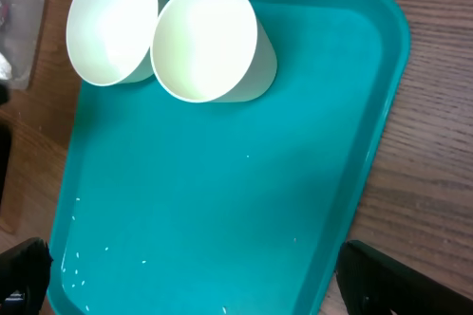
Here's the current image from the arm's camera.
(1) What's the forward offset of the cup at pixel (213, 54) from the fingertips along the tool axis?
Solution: 5.0 inches forward.
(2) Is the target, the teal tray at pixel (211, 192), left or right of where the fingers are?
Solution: Going by the photo, right.
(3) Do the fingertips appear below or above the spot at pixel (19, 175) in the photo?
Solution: In the photo, the fingertips are below the spot at pixel (19, 175).
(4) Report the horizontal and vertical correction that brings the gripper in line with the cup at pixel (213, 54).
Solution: Move 0.5 inches to the right and 1.6 inches up.
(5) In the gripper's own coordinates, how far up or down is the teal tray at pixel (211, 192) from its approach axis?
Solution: The up/down offset of the teal tray at pixel (211, 192) from the tool axis, in the gripper frame, is 3.5 inches down.
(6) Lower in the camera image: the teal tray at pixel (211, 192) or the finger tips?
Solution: The finger tips are lower in the camera image.
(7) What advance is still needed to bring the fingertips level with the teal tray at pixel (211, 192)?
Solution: Estimated 6.7 inches.
